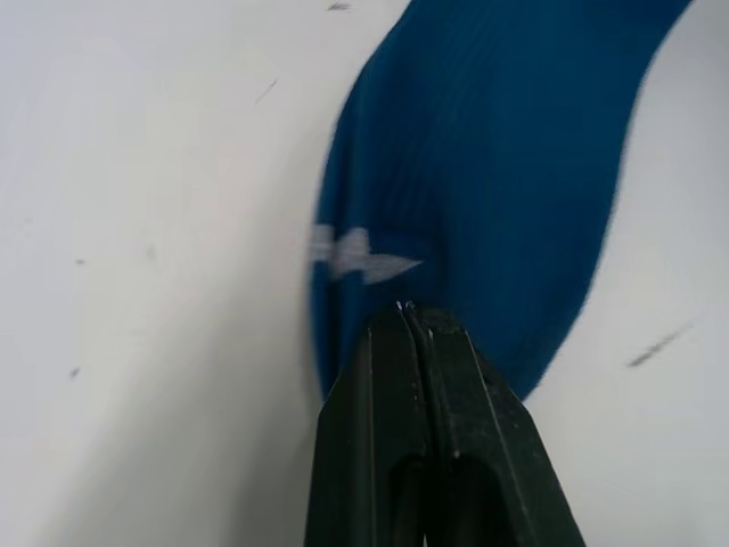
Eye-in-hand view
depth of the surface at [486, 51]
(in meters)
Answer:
0.126 m from the camera.
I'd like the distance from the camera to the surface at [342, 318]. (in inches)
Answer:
Estimated at 3.9 in.
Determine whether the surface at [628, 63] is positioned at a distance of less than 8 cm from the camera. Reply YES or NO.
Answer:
NO.
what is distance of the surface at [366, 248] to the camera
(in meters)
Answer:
The surface at [366, 248] sits about 0.102 m away.
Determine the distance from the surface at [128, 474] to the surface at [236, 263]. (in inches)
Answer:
Somewhere around 2.0 in.
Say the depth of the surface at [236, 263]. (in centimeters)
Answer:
The camera is 11.3 cm from the surface at [236, 263].
